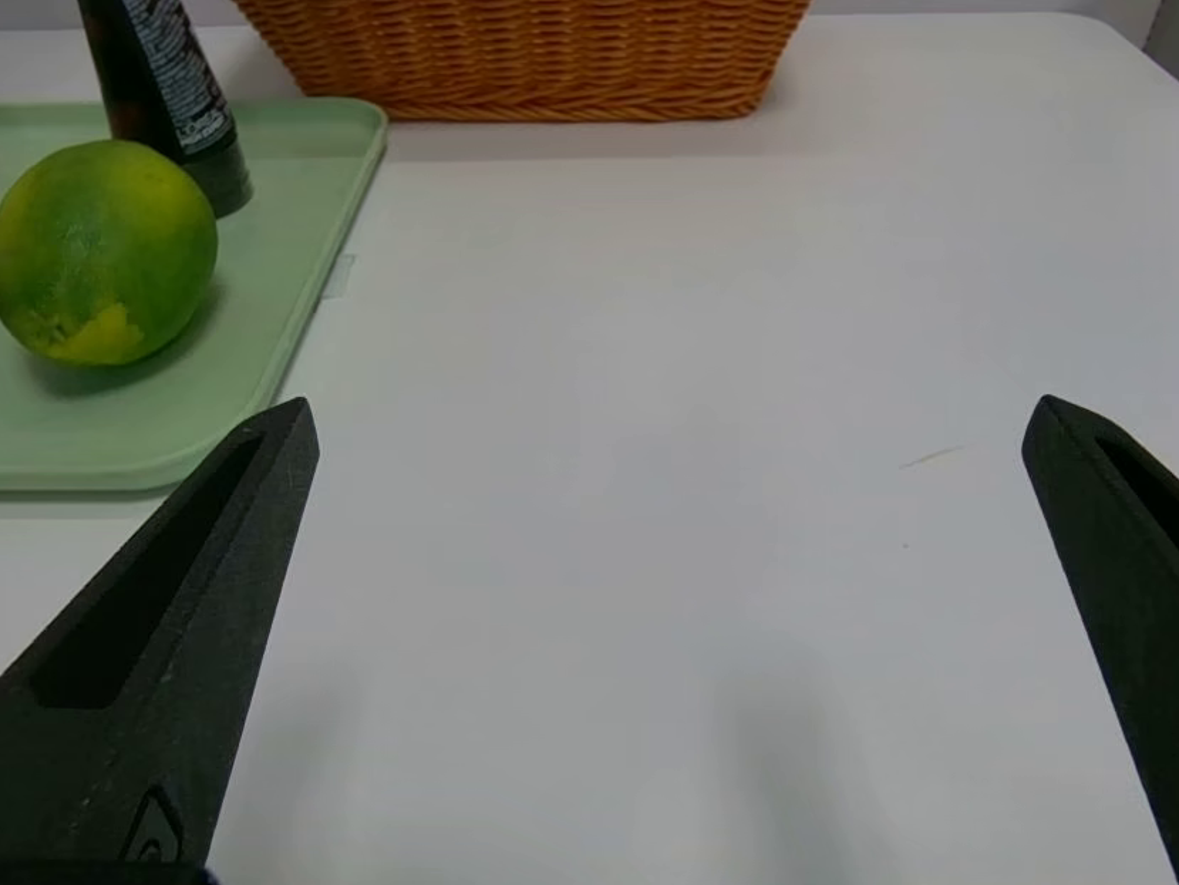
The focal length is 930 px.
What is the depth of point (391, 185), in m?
0.401
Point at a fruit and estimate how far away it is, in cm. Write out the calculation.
Pixel: (103, 242)
Opposite edges: (101, 141), (101, 364)
Size in the image = 364 - 141 = 223 px
True size ~ 6.8 cm
Depth = focal length * true size / size in the image = 930 * 6.8 / 223 = 28.4 cm
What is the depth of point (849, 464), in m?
0.265
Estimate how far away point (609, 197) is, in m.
0.389
